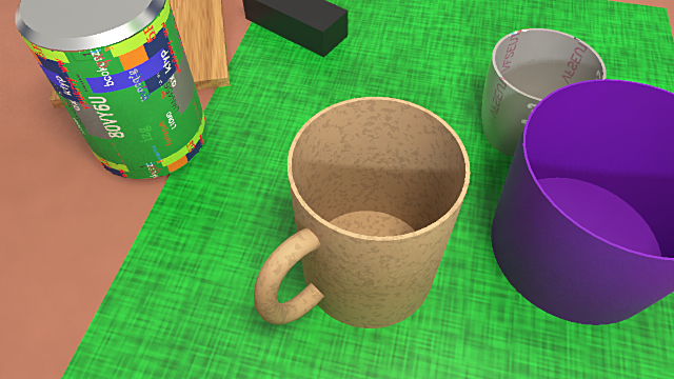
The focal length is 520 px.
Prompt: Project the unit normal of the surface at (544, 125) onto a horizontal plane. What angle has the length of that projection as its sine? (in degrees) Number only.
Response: 87

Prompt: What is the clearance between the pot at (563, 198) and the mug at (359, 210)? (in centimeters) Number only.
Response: 3.1

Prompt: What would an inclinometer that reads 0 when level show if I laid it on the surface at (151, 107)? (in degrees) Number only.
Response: 90

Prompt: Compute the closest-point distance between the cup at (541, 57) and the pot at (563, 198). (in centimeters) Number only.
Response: 0.7

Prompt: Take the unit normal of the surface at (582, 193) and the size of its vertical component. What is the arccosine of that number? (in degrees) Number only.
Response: 0

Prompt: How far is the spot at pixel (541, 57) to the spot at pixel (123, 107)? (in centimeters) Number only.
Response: 25.8

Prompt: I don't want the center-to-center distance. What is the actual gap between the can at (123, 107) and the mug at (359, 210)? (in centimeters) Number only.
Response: 9.6

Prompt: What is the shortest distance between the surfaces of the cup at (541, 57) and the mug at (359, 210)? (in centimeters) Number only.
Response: 7.7

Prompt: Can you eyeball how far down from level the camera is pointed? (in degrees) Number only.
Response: 55

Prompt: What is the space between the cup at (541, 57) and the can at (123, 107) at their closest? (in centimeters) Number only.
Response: 17.9

